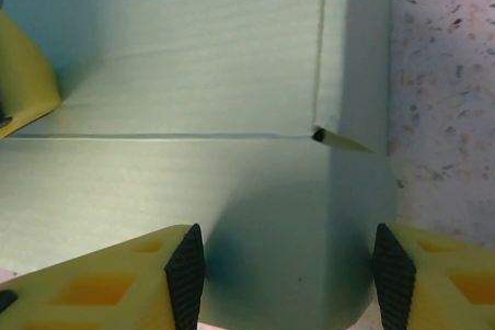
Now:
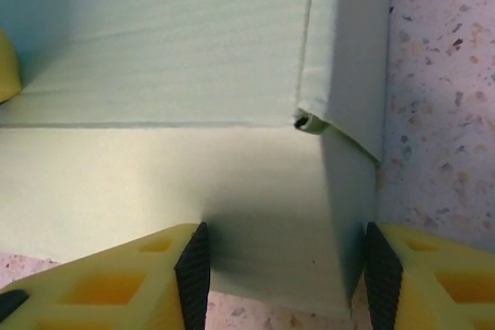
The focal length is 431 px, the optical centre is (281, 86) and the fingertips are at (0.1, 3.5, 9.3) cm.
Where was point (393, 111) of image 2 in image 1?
[402, 84]
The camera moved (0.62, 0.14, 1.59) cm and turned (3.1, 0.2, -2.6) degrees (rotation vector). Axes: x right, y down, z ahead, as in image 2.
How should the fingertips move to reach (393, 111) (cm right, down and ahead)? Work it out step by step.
Same point in image 1: (402, 84)
Lens distortion: small
Without the rotation = (402, 84) rotated by (-3.1, -0.2, 2.6) degrees = (400, 113)
Shift in x = 400 - 393 = 7 px, too small to triangulate
Estimated depth ≈ 10.7 cm
Right of the camera = (x - centre x) × depth / focal length = (393 - 281) × 10.7 / 431 = 2.8 cm
Down from the camera = (y - centre y) × depth / focal length = (111 - 86) × 10.7 / 431 = 0.6 cm
From the fingertips = (right, down, depth) - fingertips = (2.8, 0.6, 10.7) - (0.1, 3.5, 9.3) = (2.7, -2.9, 1.4) cm
Between the fingers? no
